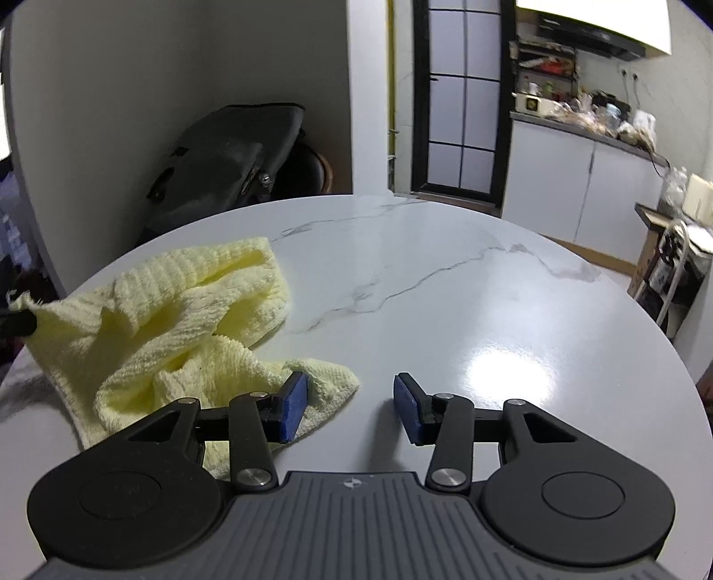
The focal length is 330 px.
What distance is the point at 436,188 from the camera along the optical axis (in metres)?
2.431

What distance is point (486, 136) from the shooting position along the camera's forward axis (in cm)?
201.6

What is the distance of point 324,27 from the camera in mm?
576

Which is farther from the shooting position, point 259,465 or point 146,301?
point 146,301

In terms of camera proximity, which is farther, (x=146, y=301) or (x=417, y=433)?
(x=146, y=301)

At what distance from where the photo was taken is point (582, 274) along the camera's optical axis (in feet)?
0.865

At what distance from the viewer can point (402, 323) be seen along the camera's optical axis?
0.216 m

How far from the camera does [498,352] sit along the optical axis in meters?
0.192

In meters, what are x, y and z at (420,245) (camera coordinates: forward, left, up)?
(0.307, -0.064, 0.054)

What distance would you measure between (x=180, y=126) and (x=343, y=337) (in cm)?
89.2

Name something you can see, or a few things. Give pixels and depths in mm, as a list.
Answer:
- table (446, 290): 246 mm
- towel (330, 384): 159 mm

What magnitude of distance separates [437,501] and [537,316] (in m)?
0.209

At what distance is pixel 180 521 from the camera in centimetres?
4.0

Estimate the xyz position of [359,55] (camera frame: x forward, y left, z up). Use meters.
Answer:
(0.641, -0.016, 0.599)

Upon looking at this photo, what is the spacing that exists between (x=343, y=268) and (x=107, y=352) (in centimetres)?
18.9

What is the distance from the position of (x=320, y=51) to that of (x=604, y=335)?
797mm

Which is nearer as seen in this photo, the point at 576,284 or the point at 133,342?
the point at 133,342

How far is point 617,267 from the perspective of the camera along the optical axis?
1.551 m
